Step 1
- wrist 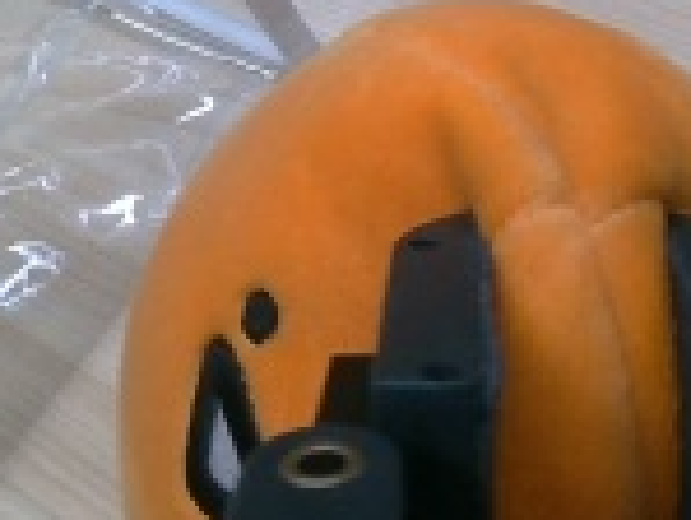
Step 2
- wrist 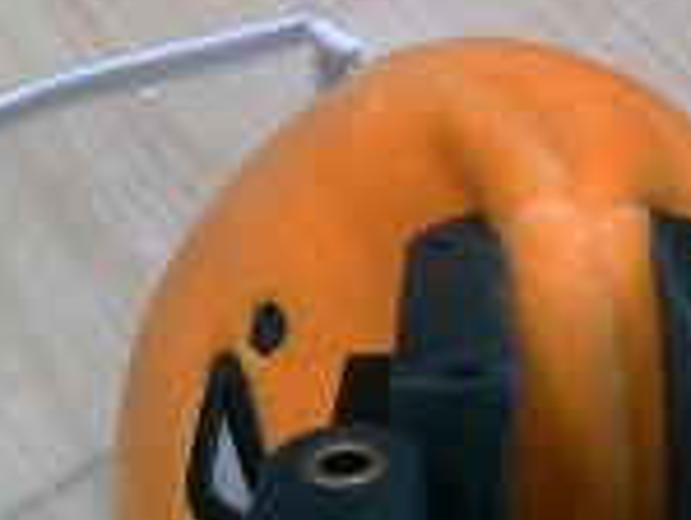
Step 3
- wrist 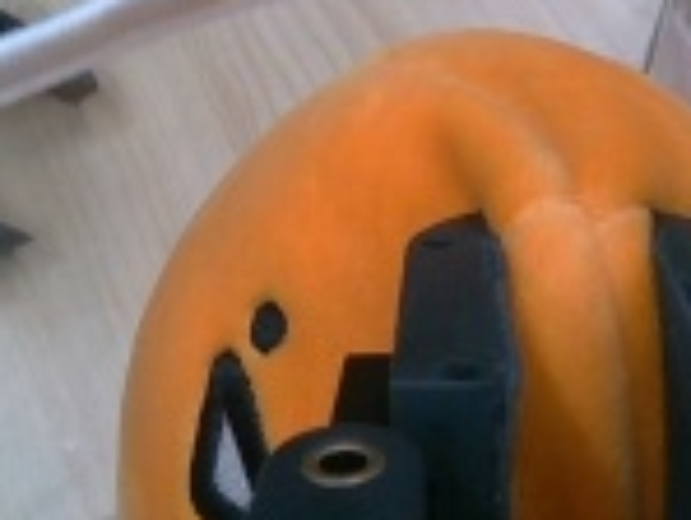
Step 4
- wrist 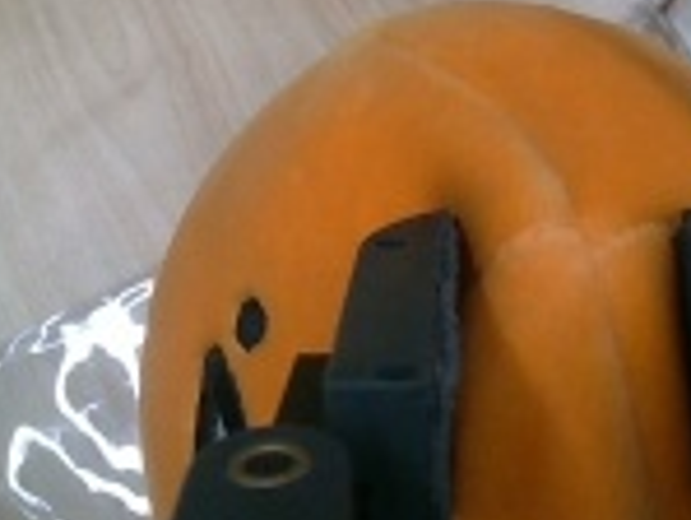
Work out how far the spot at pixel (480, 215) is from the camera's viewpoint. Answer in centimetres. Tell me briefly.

Roughly 10.0 centimetres from the viewpoint.

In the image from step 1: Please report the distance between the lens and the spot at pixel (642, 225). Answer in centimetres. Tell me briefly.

9.1 centimetres, roughly.

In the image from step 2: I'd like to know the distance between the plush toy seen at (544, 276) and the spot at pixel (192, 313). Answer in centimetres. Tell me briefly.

8.0 centimetres or so.

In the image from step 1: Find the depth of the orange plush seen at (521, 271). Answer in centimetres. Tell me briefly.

Depth: 8.9 centimetres.

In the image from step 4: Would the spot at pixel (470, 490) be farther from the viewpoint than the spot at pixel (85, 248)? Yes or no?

no

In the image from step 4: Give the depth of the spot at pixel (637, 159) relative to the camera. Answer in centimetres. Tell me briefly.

It's roughly 10.9 centimetres from the lens.

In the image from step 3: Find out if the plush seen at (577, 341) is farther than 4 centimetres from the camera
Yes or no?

yes

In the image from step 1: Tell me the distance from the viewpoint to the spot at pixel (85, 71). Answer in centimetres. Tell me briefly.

That's 30.0 centimetres.

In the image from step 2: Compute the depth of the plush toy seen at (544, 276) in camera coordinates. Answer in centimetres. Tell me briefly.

Estimated at 8.8 centimetres.

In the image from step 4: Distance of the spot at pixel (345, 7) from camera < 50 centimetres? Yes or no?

yes

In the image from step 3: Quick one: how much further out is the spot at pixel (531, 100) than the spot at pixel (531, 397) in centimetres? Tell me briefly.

The spot at pixel (531, 100) is farther by 2.6 centimetres.

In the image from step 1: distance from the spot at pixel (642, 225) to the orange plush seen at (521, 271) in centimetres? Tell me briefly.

Best guess: 1.3 centimetres.

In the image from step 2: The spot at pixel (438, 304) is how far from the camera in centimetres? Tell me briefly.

Looks like 8.3 centimetres.

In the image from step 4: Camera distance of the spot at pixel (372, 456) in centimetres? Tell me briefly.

Approximately 7.6 centimetres.

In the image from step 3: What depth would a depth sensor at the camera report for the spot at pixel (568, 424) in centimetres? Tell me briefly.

About 8.6 centimetres from the camera.

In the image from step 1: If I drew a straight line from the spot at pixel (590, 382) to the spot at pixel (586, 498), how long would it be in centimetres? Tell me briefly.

The distance is about 1.0 centimetres.

